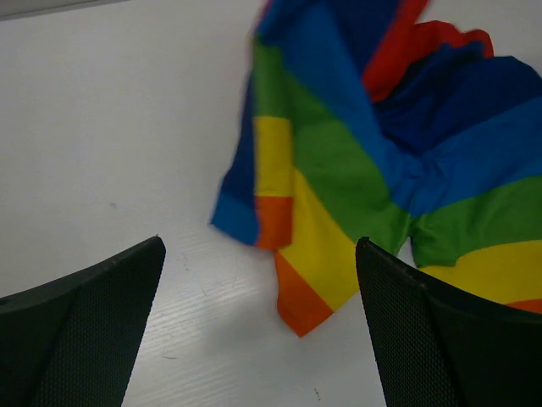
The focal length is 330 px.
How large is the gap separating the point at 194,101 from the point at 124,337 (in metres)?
0.350

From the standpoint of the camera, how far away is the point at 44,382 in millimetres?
72

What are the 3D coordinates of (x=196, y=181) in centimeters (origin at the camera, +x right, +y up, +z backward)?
(-8.4, 2.9, -37.7)

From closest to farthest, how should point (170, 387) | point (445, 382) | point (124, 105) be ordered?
point (445, 382)
point (170, 387)
point (124, 105)

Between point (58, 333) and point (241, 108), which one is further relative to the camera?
point (241, 108)

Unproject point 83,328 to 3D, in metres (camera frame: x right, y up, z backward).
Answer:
(-0.049, -0.032, -0.086)

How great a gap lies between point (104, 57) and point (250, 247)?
0.308 m

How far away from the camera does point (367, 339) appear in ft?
1.113

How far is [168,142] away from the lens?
0.390 meters

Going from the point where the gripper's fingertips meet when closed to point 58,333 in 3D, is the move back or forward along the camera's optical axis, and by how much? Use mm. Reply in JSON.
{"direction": "back", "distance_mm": 74}

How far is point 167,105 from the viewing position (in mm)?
405

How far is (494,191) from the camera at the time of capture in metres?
0.355

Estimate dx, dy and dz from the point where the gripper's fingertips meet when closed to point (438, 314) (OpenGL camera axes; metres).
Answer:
(0.044, -0.008, 0.075)

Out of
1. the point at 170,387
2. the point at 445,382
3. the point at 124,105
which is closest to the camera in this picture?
the point at 445,382

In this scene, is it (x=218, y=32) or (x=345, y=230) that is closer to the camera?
(x=345, y=230)

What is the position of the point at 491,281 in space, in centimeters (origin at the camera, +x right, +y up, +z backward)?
(22.9, -7.8, -34.2)

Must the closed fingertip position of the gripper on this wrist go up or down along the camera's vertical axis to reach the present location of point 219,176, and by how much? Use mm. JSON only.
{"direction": "up", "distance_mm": 51}

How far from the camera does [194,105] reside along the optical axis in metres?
0.408

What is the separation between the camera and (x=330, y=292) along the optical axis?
32.3cm

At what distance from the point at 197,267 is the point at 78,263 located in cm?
12.2

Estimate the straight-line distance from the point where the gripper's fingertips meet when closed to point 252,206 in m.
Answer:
0.204

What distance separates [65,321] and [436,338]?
0.087 meters

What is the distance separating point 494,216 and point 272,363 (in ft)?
0.917

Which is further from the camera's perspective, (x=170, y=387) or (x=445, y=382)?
(x=170, y=387)

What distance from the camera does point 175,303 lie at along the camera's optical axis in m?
0.335

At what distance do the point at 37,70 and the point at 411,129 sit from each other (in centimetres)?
45.9

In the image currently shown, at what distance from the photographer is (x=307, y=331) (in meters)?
0.326
